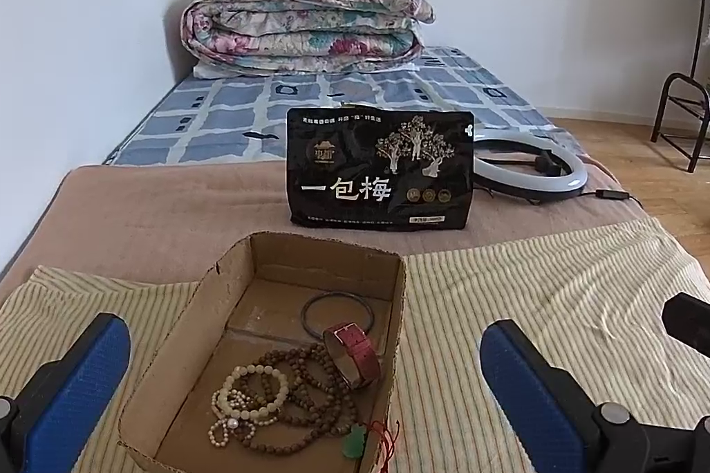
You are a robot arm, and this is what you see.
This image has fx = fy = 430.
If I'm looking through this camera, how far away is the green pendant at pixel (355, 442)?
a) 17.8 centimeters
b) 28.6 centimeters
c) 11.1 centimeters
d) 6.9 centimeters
b
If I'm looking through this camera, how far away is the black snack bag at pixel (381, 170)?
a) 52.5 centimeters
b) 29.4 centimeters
a
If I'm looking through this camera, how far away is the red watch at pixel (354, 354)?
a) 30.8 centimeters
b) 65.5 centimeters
a
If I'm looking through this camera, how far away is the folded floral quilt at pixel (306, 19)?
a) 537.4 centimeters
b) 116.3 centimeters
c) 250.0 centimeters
b
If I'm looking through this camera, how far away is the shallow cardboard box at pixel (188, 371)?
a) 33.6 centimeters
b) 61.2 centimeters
a
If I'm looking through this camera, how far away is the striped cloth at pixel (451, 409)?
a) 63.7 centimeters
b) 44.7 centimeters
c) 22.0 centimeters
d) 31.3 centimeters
d
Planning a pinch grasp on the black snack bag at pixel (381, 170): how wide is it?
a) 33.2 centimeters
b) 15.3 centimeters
b
